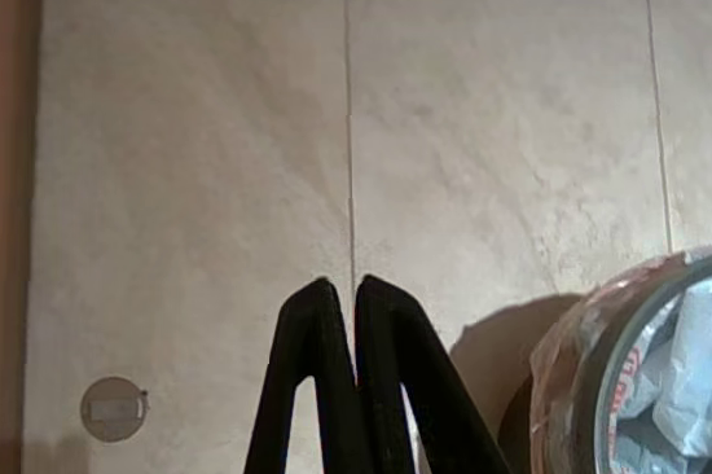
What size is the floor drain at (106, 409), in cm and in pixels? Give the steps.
Physical size ≈ 6.1 cm
Endpoints: (80, 409), (146, 409)
Apparent size = 146 − 80 = 66 px
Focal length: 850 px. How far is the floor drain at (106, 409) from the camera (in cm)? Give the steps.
Depth = focal length × physical size ÷ apparent size = 850 × 6.1 ÷ 66 = 78.6 cm
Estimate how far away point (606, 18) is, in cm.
84.9
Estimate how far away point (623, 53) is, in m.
0.842
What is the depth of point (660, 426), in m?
0.648
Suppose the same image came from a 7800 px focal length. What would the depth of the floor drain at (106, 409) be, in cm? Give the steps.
Depth = focal length × physical size ÷ apparent size = 7800 × 6.1 ÷ 66 = 720.9 cm
